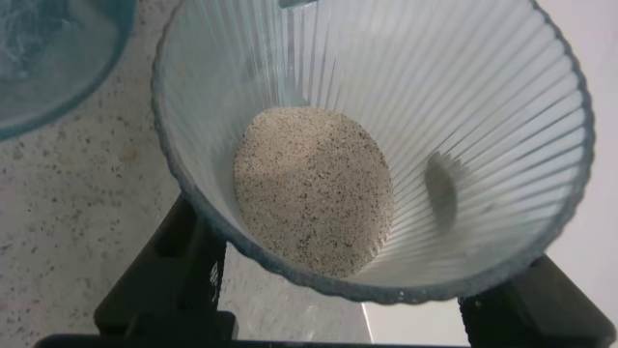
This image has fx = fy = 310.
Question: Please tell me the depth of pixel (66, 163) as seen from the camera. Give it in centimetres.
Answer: 17.5 centimetres

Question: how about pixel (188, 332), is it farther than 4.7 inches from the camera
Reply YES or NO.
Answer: NO

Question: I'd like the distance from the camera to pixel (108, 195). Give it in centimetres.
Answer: 19.5 centimetres

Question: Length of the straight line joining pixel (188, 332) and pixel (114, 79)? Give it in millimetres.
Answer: 181 millimetres

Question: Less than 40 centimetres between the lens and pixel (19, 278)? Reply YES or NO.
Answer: YES

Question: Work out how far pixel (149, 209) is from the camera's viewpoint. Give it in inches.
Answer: 8.6 inches

